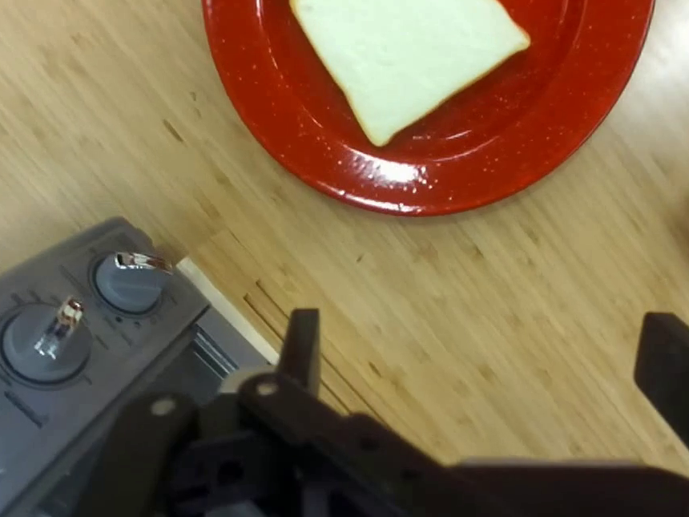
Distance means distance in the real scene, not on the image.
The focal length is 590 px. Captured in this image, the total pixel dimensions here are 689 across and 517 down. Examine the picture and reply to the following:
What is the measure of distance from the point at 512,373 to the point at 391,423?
106 millimetres

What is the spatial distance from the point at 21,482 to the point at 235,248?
0.219 meters

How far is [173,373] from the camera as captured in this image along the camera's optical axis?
344mm

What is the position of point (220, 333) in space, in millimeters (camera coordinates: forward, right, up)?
(382, -79, -48)

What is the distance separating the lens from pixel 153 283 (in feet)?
1.122

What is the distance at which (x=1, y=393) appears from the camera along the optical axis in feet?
0.862

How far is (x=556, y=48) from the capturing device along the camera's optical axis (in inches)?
13.59

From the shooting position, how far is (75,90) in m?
0.426

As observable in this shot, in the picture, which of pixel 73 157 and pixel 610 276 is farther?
pixel 73 157

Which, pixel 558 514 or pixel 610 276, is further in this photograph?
pixel 610 276

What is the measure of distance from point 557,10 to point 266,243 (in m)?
0.247

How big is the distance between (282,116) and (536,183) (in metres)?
0.172

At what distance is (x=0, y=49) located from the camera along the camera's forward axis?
428 millimetres

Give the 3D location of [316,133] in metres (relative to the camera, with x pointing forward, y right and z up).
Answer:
(0.386, -0.018, 0.082)

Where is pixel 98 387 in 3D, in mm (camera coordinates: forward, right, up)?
(293, -119, -63)

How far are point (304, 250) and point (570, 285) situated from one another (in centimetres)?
19.1

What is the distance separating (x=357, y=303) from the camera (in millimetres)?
439

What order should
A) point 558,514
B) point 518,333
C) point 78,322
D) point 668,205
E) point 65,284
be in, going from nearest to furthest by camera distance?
point 558,514
point 78,322
point 65,284
point 668,205
point 518,333

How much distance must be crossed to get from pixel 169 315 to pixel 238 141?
0.436 feet

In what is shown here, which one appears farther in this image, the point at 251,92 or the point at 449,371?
the point at 449,371

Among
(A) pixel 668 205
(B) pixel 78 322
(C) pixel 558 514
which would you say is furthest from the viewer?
(A) pixel 668 205

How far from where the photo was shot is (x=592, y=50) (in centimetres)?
33.2

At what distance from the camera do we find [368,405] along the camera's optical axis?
1.536 ft
